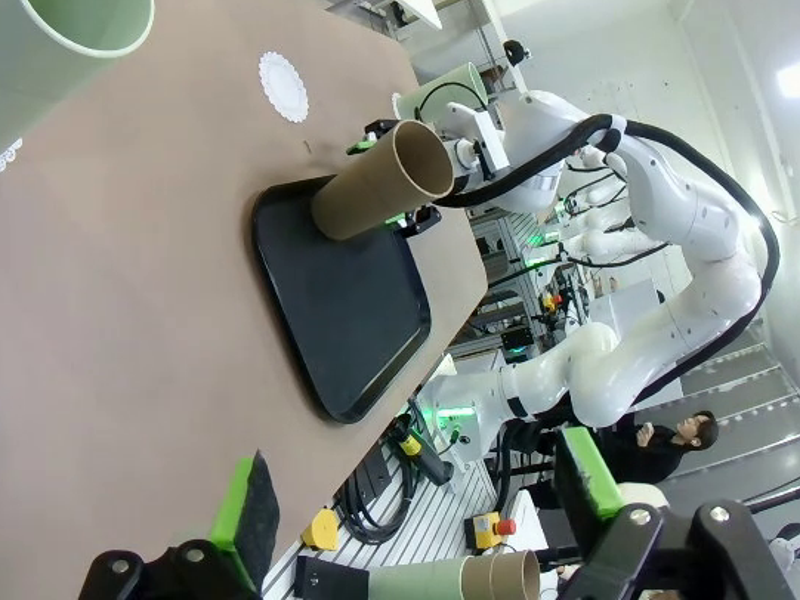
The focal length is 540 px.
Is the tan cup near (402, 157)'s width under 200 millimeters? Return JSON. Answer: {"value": true}
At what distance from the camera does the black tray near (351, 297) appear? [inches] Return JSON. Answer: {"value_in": 25.2}
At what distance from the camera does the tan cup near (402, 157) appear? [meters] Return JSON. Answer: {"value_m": 0.597}
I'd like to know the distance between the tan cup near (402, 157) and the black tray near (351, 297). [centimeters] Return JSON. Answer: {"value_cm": 17.9}
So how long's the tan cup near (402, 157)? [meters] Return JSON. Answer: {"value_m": 0.168}
